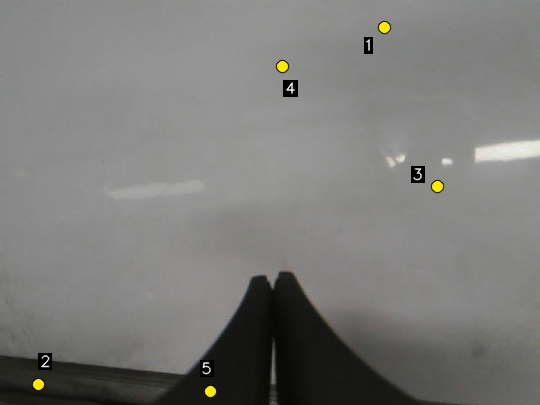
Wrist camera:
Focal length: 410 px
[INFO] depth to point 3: 165 mm
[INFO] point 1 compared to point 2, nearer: Point 1
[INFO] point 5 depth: 64 mm
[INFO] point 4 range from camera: 180 mm
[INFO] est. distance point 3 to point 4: 82 mm
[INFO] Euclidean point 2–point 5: 266 mm
